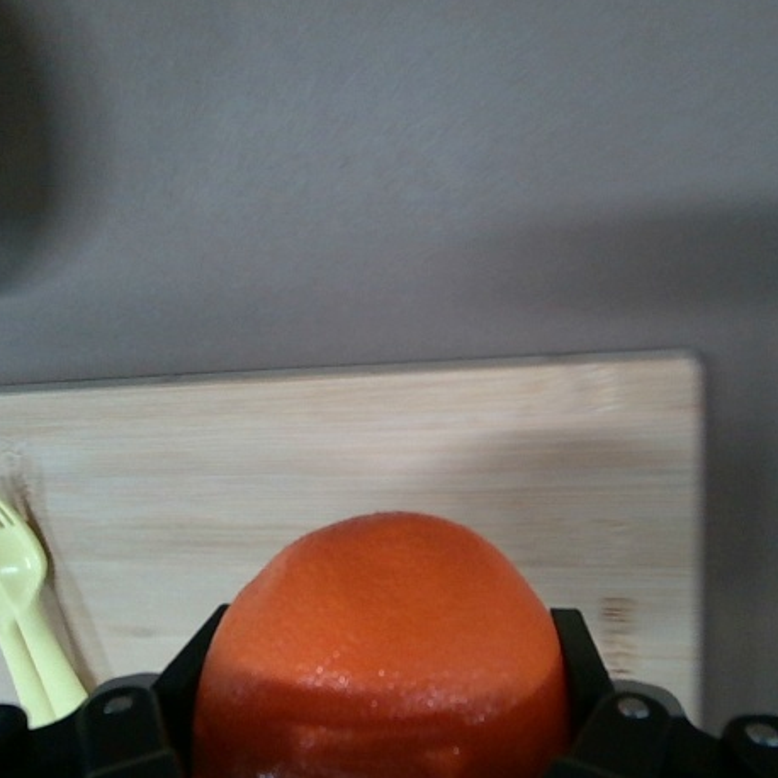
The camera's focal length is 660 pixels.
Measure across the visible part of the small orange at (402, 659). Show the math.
Physical size ≈ 6.7 cm
Edge pixels: (204, 659), (563, 659)
Apparent size = 563 - 204 = 359 px
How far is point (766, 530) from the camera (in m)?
0.226
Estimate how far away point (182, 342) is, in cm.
24.9
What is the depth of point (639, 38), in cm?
19.1
